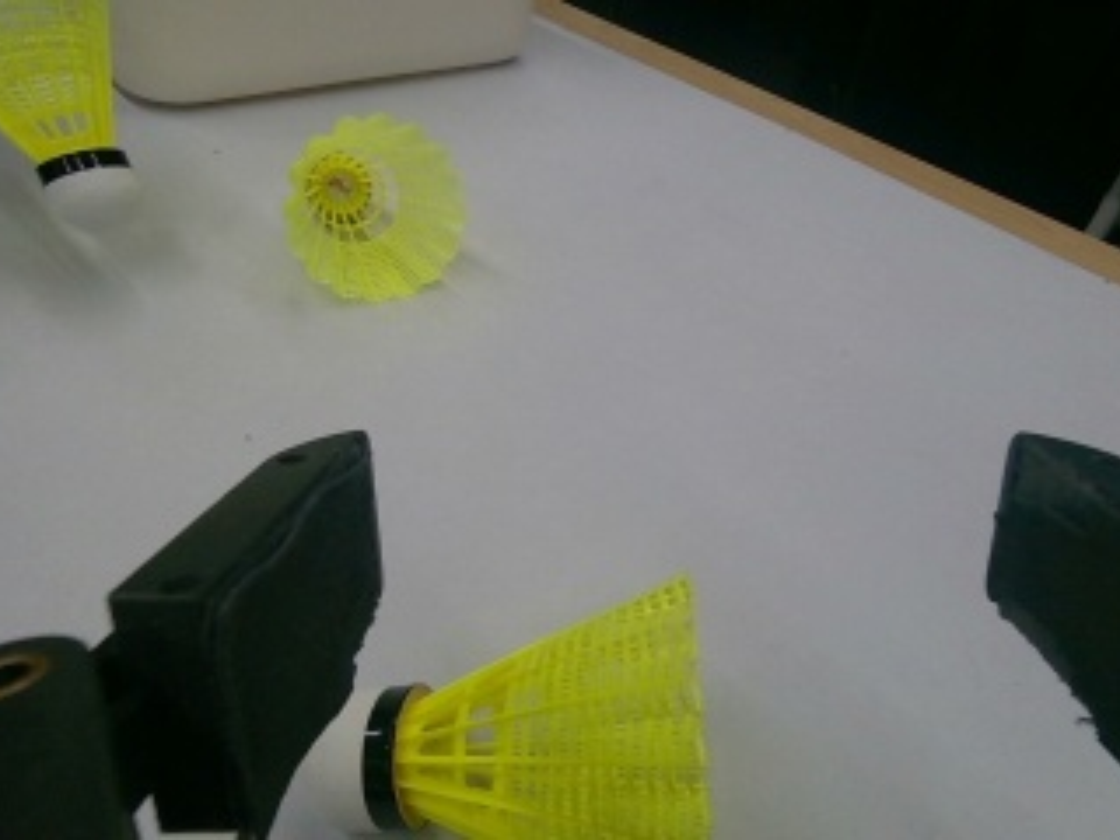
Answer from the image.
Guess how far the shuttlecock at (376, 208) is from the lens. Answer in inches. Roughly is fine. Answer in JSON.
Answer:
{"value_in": 11}
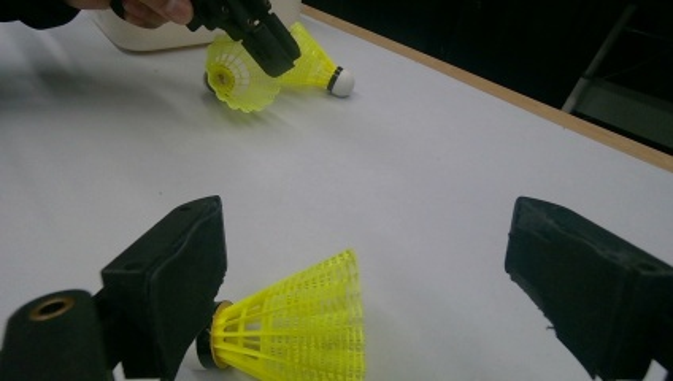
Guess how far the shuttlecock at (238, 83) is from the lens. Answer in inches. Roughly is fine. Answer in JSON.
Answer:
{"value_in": 11}
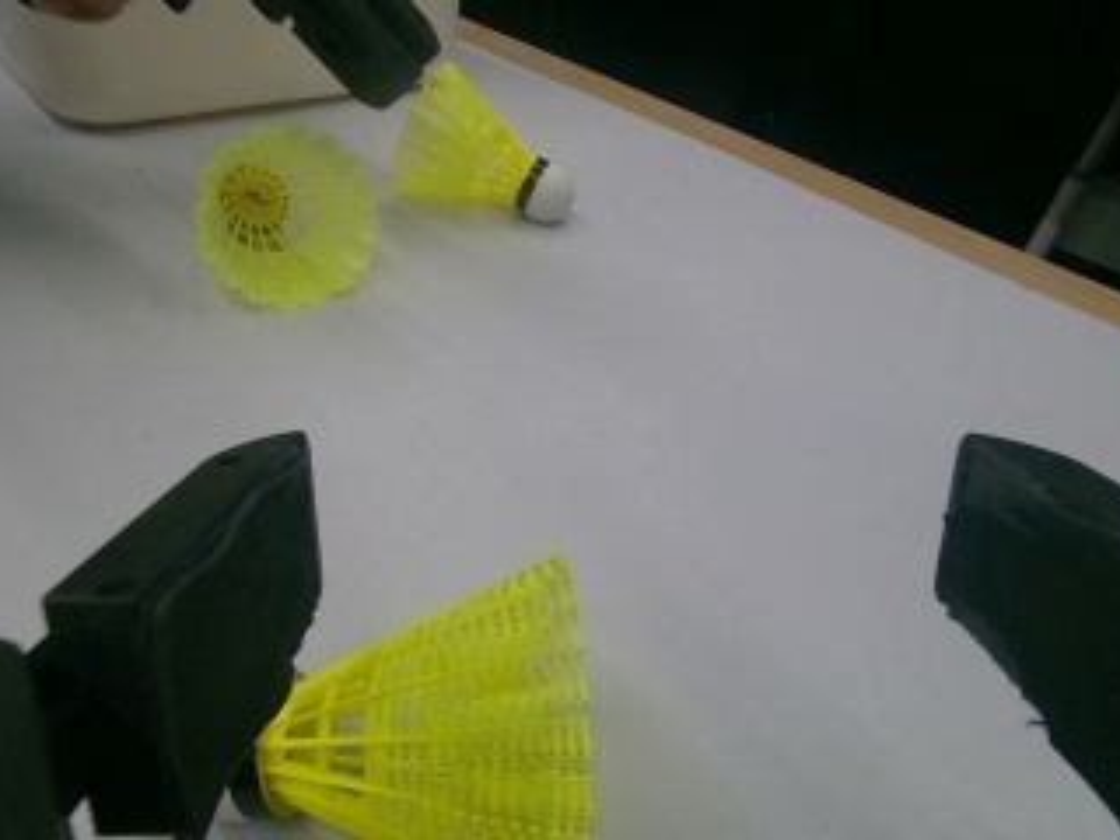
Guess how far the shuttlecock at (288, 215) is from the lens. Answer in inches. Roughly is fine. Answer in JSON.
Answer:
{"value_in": 11}
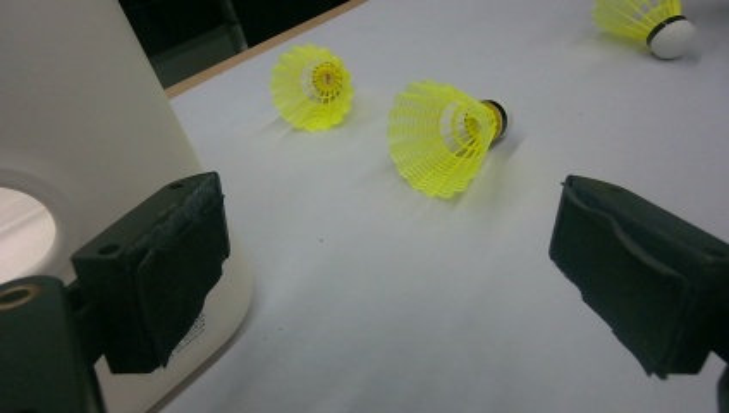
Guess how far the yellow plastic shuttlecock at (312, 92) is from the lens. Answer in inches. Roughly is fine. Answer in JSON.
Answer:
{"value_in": 12}
